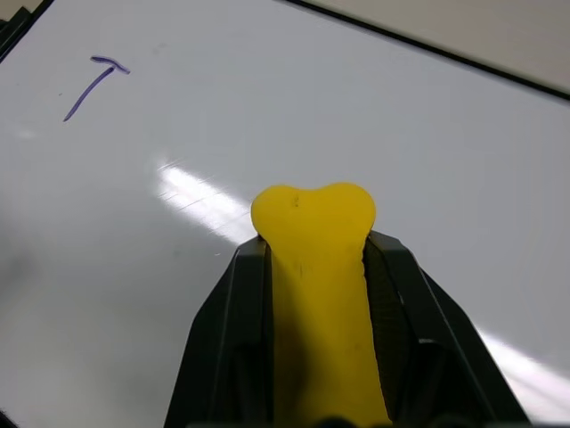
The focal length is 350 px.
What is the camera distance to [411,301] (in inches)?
2.62

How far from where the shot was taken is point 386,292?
7.4cm

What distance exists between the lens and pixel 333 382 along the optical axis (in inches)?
3.15

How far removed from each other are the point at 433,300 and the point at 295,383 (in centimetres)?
3.7

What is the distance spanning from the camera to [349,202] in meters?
0.10

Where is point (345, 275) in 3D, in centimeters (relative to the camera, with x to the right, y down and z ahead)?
(1.6, 1.6, 8.9)

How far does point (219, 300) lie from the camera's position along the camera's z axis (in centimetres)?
7.1

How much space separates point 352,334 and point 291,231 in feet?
0.10

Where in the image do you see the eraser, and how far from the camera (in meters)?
(316, 267), 0.090 meters

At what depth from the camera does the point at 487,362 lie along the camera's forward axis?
60mm

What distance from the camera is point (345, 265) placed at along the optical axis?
3.54 inches

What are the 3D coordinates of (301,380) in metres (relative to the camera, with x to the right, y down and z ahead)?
(0.005, 0.039, 0.081)

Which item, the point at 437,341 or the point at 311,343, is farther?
the point at 311,343

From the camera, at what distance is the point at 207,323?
0.07m

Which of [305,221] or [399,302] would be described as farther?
[305,221]

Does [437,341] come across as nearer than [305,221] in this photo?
Yes
